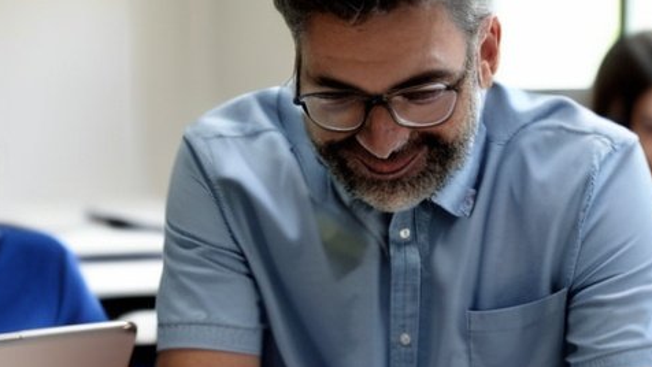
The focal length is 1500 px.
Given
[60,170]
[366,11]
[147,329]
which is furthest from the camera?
[60,170]

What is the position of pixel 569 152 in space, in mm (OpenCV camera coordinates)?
(276, -35, 1695)

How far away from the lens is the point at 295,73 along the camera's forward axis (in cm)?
161

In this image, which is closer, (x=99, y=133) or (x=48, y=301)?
(x=48, y=301)

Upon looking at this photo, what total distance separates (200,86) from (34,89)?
0.77 m

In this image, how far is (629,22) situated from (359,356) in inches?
175

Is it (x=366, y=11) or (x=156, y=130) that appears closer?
(x=366, y=11)

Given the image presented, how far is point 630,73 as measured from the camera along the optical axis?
3.56 metres

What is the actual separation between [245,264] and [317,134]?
192 mm

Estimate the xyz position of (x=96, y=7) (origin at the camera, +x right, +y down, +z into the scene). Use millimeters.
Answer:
(-933, -714, 6167)

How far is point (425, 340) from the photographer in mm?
1676

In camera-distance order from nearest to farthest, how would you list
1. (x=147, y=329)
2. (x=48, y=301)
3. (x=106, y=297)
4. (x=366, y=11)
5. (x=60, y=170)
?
(x=366, y=11) < (x=48, y=301) < (x=147, y=329) < (x=106, y=297) < (x=60, y=170)

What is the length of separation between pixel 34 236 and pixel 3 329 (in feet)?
0.51

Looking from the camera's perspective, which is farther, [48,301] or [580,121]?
[48,301]

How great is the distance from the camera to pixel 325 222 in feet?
5.53

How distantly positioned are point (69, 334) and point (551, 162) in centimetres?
58

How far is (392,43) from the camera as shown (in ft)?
4.96

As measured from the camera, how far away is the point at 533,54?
6.47 metres

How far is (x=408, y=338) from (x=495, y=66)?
12.6 inches

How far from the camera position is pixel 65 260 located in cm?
222

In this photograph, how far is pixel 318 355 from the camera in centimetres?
170

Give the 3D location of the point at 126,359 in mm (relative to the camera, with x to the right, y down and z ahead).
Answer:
(-234, 207, 1759)

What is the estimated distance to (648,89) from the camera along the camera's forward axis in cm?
353
